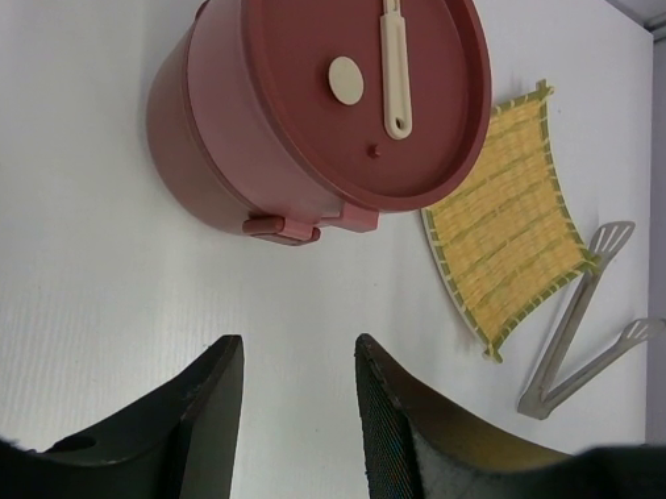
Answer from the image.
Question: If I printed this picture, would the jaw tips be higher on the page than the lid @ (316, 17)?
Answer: no

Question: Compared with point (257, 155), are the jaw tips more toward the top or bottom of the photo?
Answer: bottom

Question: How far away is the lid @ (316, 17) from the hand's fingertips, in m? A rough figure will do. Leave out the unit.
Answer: 0.15

